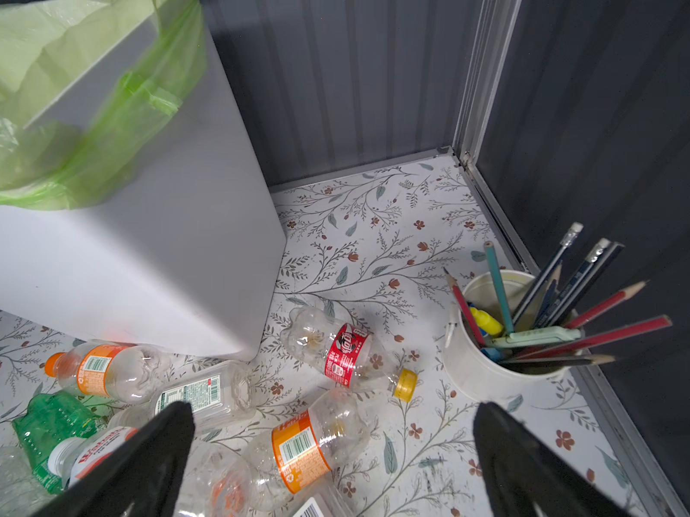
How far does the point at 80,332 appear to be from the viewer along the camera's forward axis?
1.156 feet

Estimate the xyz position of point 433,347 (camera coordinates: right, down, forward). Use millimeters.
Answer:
(109, 104, 367)

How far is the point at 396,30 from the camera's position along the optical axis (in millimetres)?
410

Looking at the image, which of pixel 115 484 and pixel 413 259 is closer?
pixel 115 484

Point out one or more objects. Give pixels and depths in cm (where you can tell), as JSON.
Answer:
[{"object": "white-capped bottle", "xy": [98, 452]}, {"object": "red-labelled bottle", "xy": [345, 353], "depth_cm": 31.5}, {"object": "orange-labelled bottle", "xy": [299, 447], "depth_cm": 27.7}]

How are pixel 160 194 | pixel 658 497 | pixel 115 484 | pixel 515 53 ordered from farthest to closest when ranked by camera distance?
pixel 515 53 > pixel 658 497 > pixel 160 194 > pixel 115 484

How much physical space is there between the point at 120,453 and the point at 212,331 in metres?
0.238

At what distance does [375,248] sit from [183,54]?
32.3cm

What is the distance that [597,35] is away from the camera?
0.939 feet

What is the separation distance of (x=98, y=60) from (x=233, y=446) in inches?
14.11

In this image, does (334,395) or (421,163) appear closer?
(334,395)

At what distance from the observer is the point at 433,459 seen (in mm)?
308

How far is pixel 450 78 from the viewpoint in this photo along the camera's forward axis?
47.8cm

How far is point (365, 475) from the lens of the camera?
309 mm

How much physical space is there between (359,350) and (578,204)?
0.995 ft

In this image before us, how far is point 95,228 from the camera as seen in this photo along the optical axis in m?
0.158

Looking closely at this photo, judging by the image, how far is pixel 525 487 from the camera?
74mm

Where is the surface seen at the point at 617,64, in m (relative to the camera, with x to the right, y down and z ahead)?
(0.251, -0.168, 0.274)
